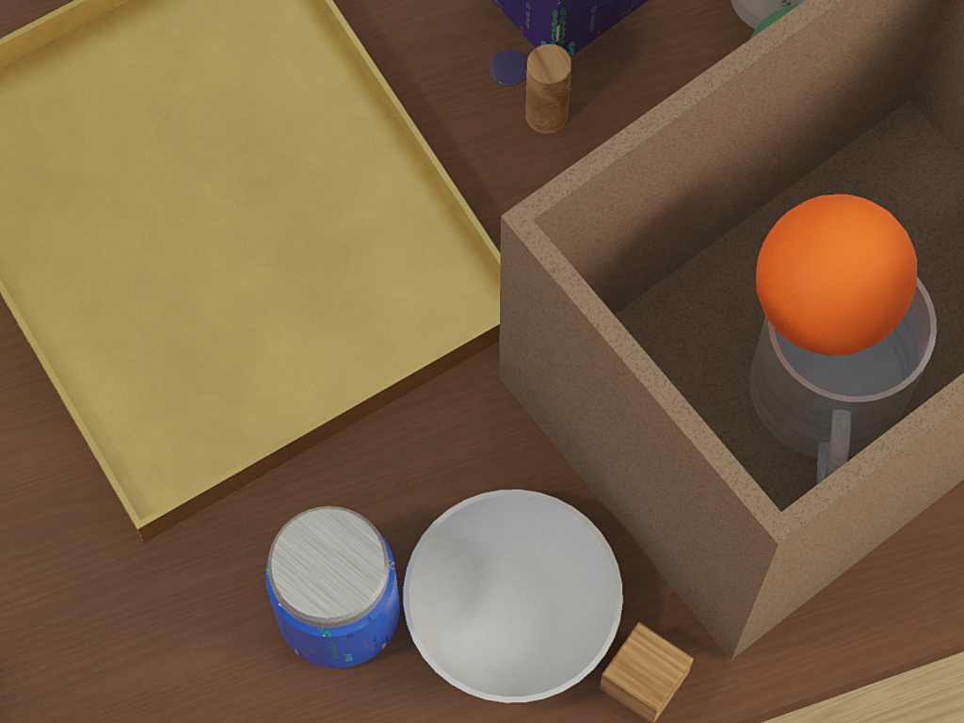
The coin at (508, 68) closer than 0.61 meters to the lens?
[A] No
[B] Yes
[A] No
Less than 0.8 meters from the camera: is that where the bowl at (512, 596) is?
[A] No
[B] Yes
[A] No
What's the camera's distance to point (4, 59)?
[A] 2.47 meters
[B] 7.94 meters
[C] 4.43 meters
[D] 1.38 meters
[D] 1.38 meters
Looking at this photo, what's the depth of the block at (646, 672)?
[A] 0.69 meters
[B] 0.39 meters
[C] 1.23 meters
[C] 1.23 meters
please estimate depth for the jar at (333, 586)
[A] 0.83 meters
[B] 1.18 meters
[B] 1.18 meters
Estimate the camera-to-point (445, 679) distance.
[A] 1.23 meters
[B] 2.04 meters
[A] 1.23 meters
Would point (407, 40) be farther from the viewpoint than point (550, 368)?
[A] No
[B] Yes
[B] Yes
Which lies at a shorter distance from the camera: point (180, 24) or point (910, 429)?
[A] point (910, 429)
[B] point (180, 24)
[A] point (910, 429)
